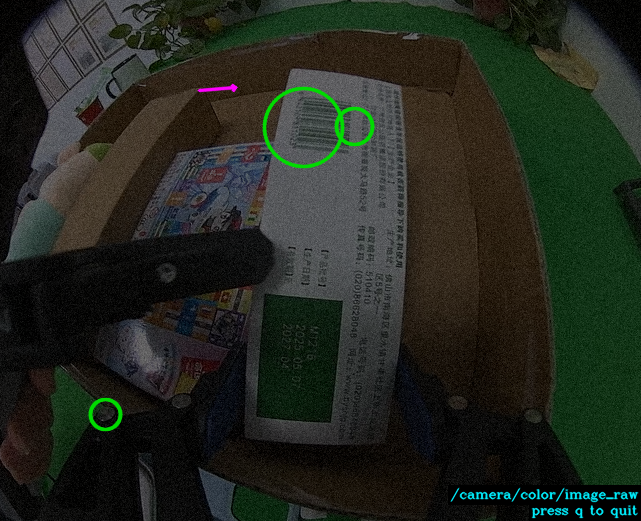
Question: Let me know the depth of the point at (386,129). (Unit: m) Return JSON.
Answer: {"result_m": 0.116}

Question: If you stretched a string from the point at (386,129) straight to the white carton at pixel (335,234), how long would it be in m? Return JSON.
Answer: {"result_m": 0.058}

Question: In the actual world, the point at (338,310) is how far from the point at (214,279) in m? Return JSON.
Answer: {"result_m": 0.048}

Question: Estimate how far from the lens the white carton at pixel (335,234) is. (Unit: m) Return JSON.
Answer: {"result_m": 0.105}

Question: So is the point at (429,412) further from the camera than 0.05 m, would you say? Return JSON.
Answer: {"result": true}

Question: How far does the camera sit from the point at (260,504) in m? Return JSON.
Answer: {"result_m": 0.112}

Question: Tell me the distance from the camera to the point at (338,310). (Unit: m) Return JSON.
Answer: {"result_m": 0.102}

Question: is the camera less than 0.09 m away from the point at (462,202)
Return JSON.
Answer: {"result": false}

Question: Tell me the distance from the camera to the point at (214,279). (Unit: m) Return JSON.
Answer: {"result_m": 0.074}

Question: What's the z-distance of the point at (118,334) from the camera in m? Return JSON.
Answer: {"result_m": 0.135}

